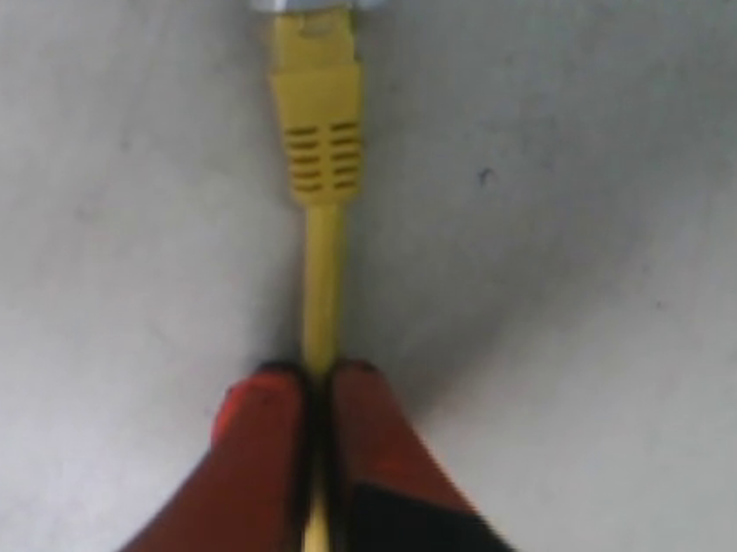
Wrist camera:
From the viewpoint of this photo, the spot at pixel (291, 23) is 10.0cm away.
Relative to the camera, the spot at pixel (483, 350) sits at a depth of 12.8cm.
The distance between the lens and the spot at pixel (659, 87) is 12.2cm.
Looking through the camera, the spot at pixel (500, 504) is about 13.4cm away.
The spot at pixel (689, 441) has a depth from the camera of 13.5cm.
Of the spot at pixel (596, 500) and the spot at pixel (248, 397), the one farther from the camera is the spot at pixel (596, 500).
